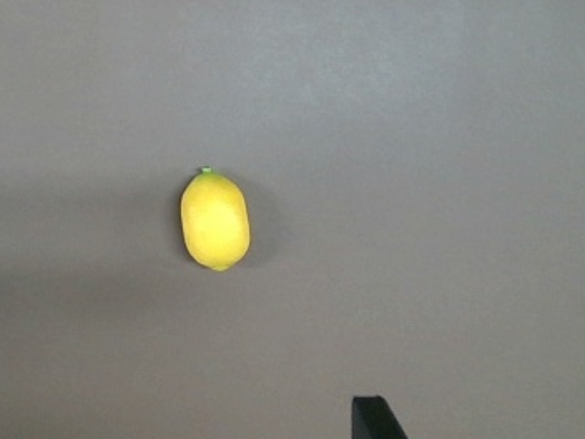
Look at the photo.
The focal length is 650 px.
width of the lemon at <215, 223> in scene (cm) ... 6
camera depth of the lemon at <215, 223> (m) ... 0.55
